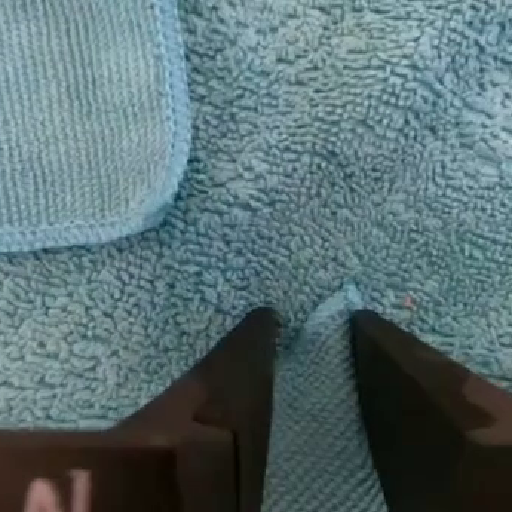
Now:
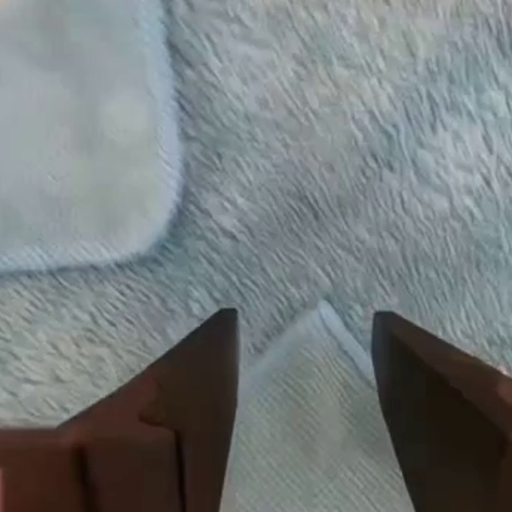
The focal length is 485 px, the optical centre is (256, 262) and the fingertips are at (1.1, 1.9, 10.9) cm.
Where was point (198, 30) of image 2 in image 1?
out of view
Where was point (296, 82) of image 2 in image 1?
[319, 31]
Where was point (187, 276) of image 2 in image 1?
[197, 257]
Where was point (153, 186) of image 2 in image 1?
[159, 151]
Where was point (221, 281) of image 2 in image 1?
[236, 260]
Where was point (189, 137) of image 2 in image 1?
[197, 95]
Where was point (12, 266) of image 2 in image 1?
out of view
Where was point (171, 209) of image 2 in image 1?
[179, 180]
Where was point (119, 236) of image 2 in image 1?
[118, 214]
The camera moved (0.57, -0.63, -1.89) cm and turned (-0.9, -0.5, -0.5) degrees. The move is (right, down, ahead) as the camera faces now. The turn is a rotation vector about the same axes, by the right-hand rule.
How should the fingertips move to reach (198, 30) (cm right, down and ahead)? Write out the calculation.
Match in image 1: out of view, so can't triangulate
Estimated depth ≈ 12.4 cm
Right of the camera = (x − centre x) × depth / focal length = (198 − 256) × 12.4 / 485 = -1.5 cm
Down from the camera = (y − centre y) × depth / focal length = (30 − 262) × 12.4 / 485 = -5.9 cm
From the fingertips = (right, down, depth) − fingertips = (-1.5, -5.9, 12.4) − (1.1, 1.9, 10.9) = (-2.6, -7.8, 1.5) cm
Would closing now pinch that exact spot? no
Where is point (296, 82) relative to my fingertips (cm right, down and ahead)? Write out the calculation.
Match in image 1: (319, 31)
Lens distortion: small
Corrected for the turn = (319, 31) rotated by (0.9, 0.5, 0.5) degrees = (326, 22)
Disparity in y = 22 − 82 = -60 px
Pixels from centre = 22 − 262 = -240 px
Depth = (focal length × move down − pixels from centre × move ahead) / disparity = (485 × (-0.63) − (-240) × (-1.89)) / (-60) = (-305.55 − 453.6) / (-60) = -759.15 / (-60) = 12.7 cm
Right of the camera = (x − centre x) × depth / focal length = (296 − 256) × 12.7 / 485 = 1.0 cm
Down from the camera = (y − centre y) × depth / focal length = (82 − 262) × 12.7 / 485 = -4.7 cm
From the fingertips = (right, down, depth) − fingertips = (1.0, -4.7, 12.7) − (1.1, 1.9, 10.9) = (-0.1, -6.6, 1.8) cm
Would closing now pinch that exact spot? no
